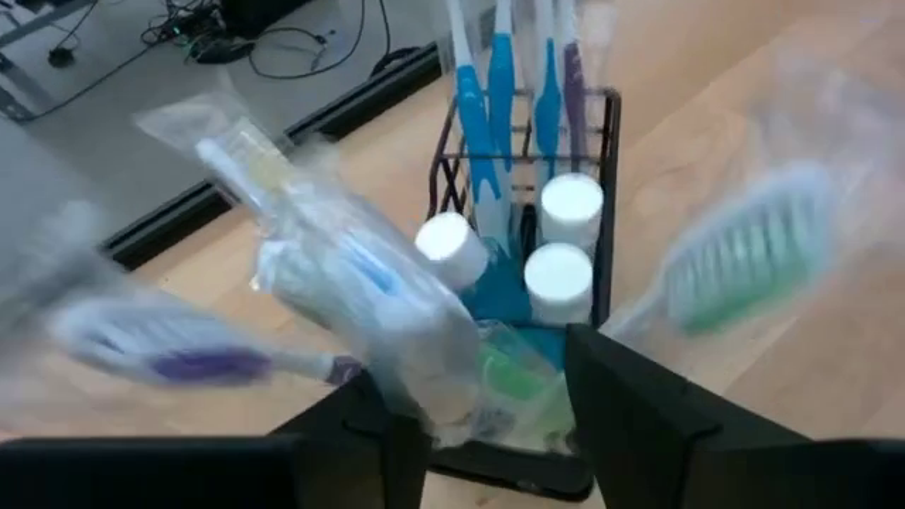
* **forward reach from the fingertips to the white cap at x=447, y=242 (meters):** 0.06
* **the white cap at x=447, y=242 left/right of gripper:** left
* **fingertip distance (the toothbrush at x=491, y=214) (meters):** 0.10
